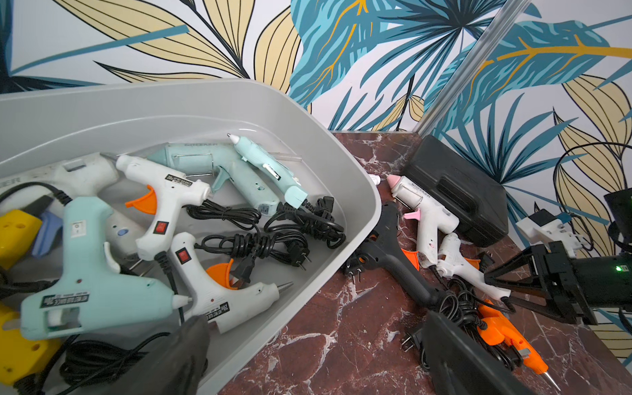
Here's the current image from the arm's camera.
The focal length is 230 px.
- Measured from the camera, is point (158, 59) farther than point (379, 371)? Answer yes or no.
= yes
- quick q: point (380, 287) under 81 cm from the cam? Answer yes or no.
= yes
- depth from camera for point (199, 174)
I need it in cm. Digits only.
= 33.8
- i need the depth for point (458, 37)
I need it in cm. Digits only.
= 55.6
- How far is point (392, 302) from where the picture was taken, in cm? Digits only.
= 34.5
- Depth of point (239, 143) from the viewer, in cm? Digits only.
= 32.8
